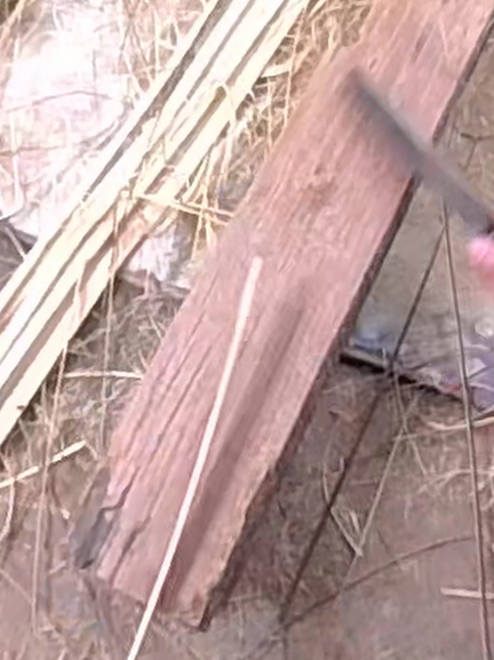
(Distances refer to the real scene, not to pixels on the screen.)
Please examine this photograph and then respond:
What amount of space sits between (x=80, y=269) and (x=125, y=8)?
0.910 ft

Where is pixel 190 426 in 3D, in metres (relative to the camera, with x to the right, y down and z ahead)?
(-0.035, 0.061, 0.606)

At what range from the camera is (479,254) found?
22.47 inches

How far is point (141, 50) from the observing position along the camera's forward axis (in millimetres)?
847

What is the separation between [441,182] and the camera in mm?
631

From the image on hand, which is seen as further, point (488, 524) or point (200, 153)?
point (200, 153)

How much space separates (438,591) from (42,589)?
28.0 centimetres

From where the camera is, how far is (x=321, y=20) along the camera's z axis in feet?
2.620

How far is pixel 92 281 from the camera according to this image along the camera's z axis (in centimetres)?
74.7

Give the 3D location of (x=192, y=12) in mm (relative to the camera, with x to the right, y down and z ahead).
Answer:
(-51, -301, 855)

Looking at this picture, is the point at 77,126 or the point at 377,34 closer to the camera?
the point at 377,34

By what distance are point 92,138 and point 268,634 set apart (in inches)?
17.14

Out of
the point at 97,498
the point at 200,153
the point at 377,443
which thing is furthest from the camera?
the point at 200,153

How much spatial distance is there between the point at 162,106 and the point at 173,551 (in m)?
0.402

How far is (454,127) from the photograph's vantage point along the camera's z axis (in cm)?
78.3

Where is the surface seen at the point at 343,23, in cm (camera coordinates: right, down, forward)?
(8.6, -27.3, 79.2)

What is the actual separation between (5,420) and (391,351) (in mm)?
295

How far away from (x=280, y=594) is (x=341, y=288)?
0.219 metres

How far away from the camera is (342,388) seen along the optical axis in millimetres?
697

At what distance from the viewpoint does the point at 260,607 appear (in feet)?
2.179

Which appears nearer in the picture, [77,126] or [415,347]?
[415,347]

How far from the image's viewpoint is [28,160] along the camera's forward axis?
2.622 ft

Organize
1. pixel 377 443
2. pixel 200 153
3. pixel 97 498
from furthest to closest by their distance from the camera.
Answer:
1. pixel 200 153
2. pixel 377 443
3. pixel 97 498
